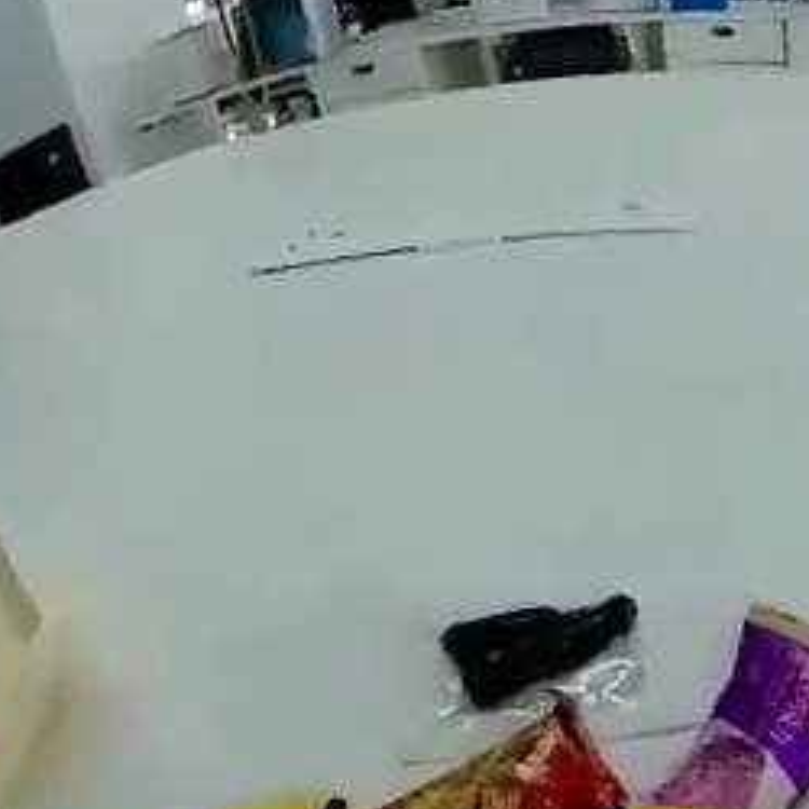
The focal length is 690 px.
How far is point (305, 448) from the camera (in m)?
0.272
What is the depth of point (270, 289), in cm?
41.0
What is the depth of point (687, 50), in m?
1.728
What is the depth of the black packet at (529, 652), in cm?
18.3
